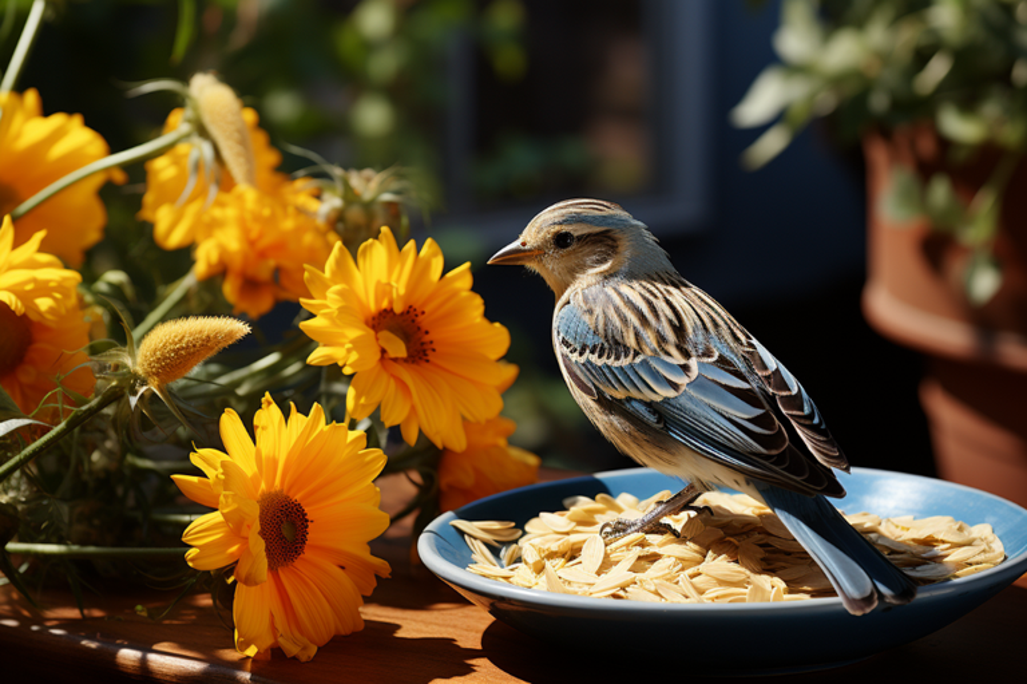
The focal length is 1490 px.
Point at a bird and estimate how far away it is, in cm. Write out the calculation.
Location: (693, 388)
Opposite edges: (532, 220), (889, 601)
Size in pixels = sqrt((889 - 532)**2 + (601 - 220)**2) = 522 px
Real size ~ 16.0 cm
Distance = focal length * real size / size in pixels = 1490 * 16.0 / 522 = 45.7 cm
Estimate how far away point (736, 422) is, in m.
0.437
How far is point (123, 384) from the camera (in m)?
0.416
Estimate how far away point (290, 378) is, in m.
0.495
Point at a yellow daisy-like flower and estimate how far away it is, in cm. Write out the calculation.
Location: (288, 526)
Opposite edges: (269, 395), (304, 660)
Size in pixels = sqrt((304 - 269)**2 + (660 - 395)**2) = 267 px
Real size ~ 7.6 cm
Distance = focal length * real size / size in pixels = 1490 * 7.6 / 267 = 42.4 cm
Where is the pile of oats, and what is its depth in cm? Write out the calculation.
Location: (706, 552)
Opposite edges: (474, 552), (1003, 552)
Size in pixels = 1003 - 474 = 529 px
Real size ~ 16.0 cm
Distance = focal length * real size / size in pixels = 1490 * 16.0 / 529 = 45.1 cm
